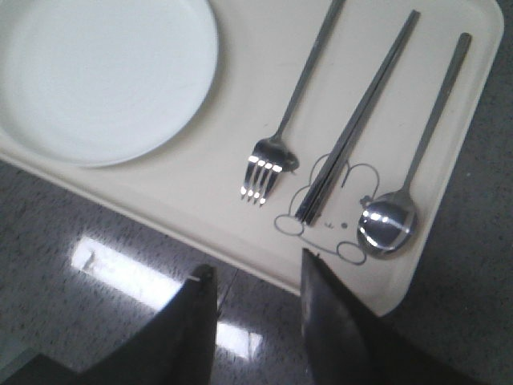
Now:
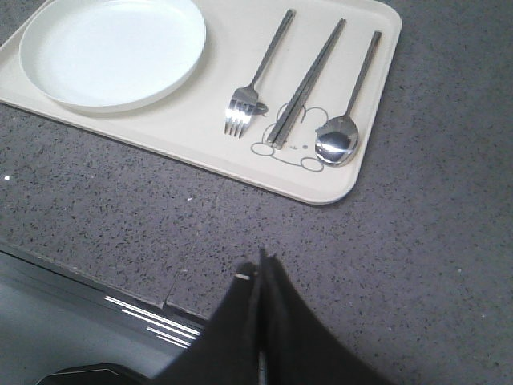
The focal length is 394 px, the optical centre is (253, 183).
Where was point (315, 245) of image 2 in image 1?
hidden
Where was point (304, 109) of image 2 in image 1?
[348, 166]
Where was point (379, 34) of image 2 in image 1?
[468, 38]
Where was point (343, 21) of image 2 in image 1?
[416, 15]
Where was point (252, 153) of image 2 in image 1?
[276, 230]
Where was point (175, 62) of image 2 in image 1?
[183, 82]
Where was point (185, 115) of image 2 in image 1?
[194, 166]
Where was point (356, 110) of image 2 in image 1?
[418, 170]
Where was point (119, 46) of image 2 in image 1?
[111, 53]
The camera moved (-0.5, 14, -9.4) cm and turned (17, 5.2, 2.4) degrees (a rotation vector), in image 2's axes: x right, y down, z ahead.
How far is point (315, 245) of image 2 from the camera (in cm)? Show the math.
Match in image 1: hidden, so can't triangulate
Depth by eye ~ 31.1 cm
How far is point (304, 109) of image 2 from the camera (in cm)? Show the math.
Match in image 1: (348, 166)
Lens distortion: small
Corrected for the turn = (348, 166) rotated by (-17, -5.2, -2.4) degrees = (315, 281)
Shift in y = 281 - 109 = 172 px
Pixels from centre = 281 - 183 = 98 px
Depth = (focal length * move down - pixels from centre * move ahead) / shift = (394 * 14 - 98 * (-9.4)) / 172 = (5516 - (-921.2)) / 172 = 6437.2 / 172 = 37.4 cm
